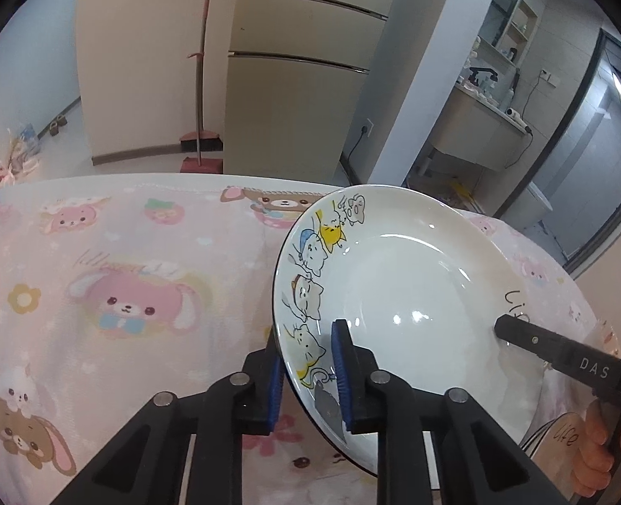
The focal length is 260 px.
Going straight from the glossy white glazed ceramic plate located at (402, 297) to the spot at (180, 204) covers 16.9 centimetres.
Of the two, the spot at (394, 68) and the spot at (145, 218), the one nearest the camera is the spot at (145, 218).
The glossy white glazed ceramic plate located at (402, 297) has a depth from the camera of 16.3 centimetres.
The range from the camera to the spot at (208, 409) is 5.9 centimetres.
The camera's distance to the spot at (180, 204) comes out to 16.8 centimetres.
